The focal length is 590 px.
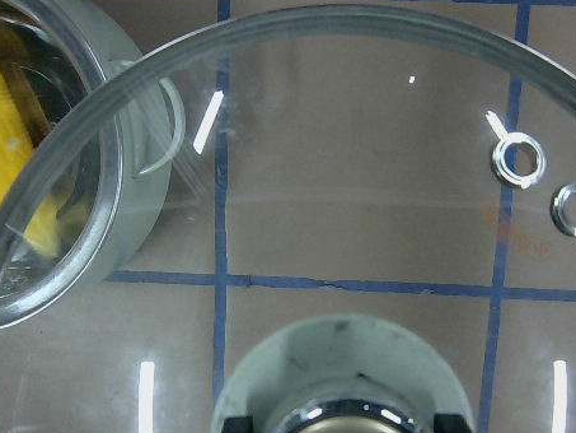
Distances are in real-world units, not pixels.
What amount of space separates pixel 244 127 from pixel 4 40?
181mm

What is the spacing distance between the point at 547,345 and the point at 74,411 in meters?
0.42

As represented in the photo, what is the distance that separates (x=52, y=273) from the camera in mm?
387

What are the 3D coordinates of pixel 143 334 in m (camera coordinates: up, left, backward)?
(-0.104, 0.128, -0.522)

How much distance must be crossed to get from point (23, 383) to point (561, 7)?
55.6 centimetres

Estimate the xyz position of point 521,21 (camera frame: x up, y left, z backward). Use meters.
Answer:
(0.154, -0.185, -0.468)

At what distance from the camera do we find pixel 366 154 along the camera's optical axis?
47.9 centimetres

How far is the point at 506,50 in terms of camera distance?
17.8 cm

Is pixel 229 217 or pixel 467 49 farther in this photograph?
pixel 229 217

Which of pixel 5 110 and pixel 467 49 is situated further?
pixel 5 110

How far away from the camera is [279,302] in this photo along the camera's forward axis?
0.51 m

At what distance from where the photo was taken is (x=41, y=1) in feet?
1.17

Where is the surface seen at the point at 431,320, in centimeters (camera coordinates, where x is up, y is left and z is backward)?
(-9.0, -12.4, -50.7)

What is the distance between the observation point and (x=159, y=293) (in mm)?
516

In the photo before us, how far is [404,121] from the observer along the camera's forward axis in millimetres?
456

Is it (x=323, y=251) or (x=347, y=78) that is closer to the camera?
(x=347, y=78)

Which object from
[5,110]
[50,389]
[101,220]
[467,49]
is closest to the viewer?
[467,49]

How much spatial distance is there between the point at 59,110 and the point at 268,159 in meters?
0.17

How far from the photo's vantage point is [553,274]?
49.5 centimetres

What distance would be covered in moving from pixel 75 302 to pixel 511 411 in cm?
39.7

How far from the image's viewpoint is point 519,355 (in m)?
0.51

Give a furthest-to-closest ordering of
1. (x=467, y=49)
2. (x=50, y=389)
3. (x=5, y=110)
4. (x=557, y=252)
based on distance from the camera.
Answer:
(x=50, y=389) → (x=557, y=252) → (x=5, y=110) → (x=467, y=49)

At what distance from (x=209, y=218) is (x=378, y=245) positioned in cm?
14.5
